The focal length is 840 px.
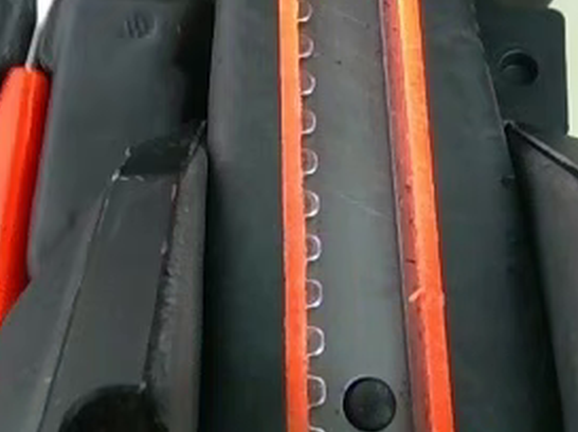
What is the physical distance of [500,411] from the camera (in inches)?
2.99

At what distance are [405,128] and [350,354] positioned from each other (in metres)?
0.023

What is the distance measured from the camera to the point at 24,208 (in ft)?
0.353

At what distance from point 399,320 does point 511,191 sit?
0.056 feet

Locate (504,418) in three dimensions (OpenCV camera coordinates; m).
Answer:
(0.019, 0.017, 0.076)

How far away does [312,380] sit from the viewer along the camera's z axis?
79 millimetres

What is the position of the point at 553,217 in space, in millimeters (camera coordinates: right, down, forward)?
(25, 0, 78)

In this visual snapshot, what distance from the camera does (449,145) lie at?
0.277 ft

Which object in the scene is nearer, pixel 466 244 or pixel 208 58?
pixel 466 244

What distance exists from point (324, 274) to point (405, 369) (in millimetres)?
12

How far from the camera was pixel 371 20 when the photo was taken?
9.2 cm

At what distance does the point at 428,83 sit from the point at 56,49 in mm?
56

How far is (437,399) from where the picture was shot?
7.6cm

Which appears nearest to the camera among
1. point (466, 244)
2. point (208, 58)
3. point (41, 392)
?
point (41, 392)

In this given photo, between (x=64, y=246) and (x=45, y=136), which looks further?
(x=45, y=136)

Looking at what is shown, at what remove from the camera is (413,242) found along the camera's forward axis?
0.082 meters

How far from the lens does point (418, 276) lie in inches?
3.17

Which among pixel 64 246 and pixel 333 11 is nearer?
pixel 64 246

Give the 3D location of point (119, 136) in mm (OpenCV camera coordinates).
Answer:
(-22, -11, 110)

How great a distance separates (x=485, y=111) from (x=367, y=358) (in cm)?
2.8

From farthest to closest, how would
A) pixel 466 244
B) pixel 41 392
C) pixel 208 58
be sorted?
pixel 208 58 → pixel 466 244 → pixel 41 392

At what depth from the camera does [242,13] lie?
3.53 inches
